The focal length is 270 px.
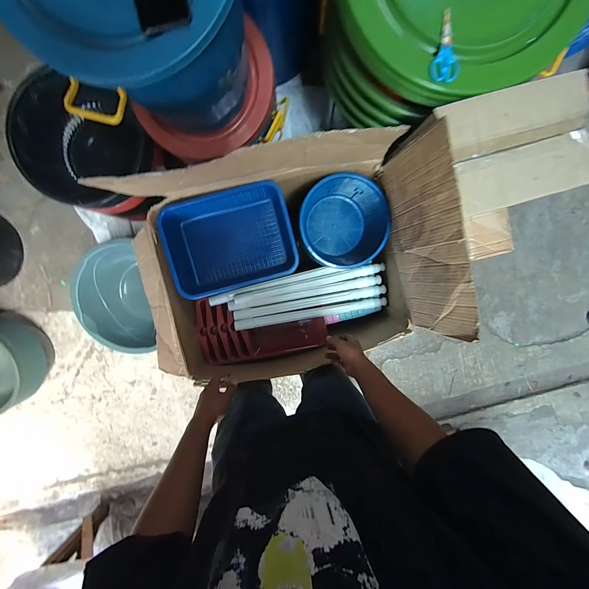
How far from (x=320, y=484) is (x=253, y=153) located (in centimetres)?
54.0

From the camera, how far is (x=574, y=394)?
1313 mm

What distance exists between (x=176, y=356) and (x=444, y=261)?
0.728 metres

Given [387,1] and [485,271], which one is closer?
[387,1]

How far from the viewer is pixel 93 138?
37.29 inches

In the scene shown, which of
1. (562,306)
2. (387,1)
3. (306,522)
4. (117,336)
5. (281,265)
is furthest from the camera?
(562,306)

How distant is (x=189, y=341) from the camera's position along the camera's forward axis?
81.8cm

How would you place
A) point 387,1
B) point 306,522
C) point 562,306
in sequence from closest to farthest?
point 306,522 < point 387,1 < point 562,306

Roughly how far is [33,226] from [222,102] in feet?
3.674

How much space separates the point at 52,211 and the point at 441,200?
151.3cm

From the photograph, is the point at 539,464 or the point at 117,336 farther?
the point at 539,464

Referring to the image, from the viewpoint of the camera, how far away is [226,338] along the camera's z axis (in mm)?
893

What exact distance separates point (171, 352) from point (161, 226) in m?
0.365

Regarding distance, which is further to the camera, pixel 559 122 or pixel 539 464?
pixel 539 464

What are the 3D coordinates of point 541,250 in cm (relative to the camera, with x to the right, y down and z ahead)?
(110.7, -19.9, 123.0)

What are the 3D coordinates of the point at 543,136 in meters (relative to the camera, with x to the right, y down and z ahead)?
(0.476, -0.302, 0.525)

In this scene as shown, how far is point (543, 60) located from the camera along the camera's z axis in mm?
566

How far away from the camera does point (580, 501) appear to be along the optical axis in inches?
52.29

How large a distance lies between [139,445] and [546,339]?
80.10 inches

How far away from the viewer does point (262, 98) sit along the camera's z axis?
0.728 metres

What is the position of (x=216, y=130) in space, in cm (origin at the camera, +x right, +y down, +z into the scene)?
(-21.7, -45.5, 76.1)

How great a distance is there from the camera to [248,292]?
0.856 metres

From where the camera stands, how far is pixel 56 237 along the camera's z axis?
1221 mm
